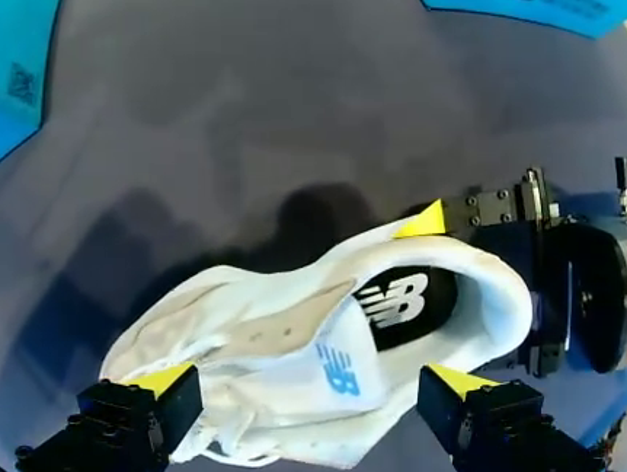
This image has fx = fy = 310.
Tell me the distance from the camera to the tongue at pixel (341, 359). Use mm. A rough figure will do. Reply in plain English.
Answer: The range from the camera to the tongue at pixel (341, 359) is 123 millimetres.
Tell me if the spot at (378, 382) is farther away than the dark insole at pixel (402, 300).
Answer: no
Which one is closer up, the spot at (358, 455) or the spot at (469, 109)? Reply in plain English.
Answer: Between the spot at (358, 455) and the spot at (469, 109), the one that comes first in depth is the spot at (358, 455).
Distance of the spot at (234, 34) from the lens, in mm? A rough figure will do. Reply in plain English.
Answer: The spot at (234, 34) has a depth from the camera of 223 millimetres.
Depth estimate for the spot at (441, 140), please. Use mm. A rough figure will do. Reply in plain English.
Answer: The spot at (441, 140) has a depth from the camera of 233 millimetres.
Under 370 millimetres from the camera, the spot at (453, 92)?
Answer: yes
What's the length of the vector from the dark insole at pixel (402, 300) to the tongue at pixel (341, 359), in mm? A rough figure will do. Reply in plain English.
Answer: The distance from the dark insole at pixel (402, 300) to the tongue at pixel (341, 359) is 80 millimetres.
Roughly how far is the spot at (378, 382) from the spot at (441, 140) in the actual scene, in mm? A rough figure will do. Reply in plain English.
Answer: A straight line from the spot at (378, 382) to the spot at (441, 140) would be 198 millimetres long.
